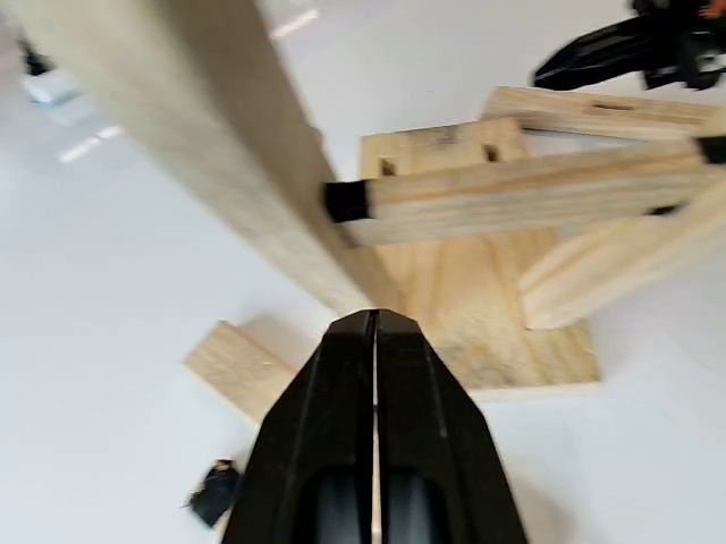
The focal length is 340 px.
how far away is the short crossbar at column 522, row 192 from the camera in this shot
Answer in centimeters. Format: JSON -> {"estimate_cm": 10.1}
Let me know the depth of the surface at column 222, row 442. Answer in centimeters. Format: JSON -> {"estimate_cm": 19.8}
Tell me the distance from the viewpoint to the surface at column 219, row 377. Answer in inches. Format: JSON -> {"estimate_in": 7.9}
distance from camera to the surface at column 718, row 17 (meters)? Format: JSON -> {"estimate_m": 0.188}
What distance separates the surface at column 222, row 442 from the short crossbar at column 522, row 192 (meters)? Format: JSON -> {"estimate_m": 0.198}
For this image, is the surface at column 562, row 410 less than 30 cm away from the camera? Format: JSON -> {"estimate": true}
